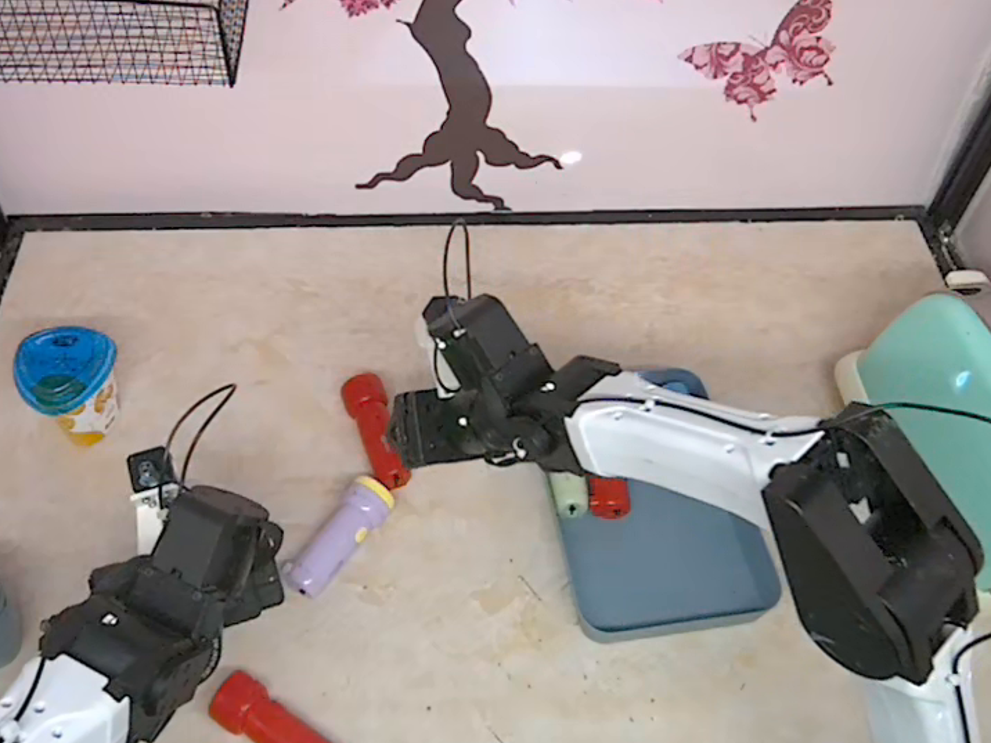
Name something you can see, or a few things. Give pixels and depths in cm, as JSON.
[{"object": "blue lidded snack cup", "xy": [64, 371], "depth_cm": 96.1}]
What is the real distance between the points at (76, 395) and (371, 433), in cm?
28.5
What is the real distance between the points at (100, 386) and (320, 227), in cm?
35.9
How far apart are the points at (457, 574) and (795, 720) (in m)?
0.318
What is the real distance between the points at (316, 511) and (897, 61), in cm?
81.8
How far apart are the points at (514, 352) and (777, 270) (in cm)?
55.3
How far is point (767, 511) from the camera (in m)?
0.546
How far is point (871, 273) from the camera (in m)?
1.188
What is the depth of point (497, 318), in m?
0.769
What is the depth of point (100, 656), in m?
0.579
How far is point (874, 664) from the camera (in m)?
0.550
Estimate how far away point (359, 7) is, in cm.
107.3
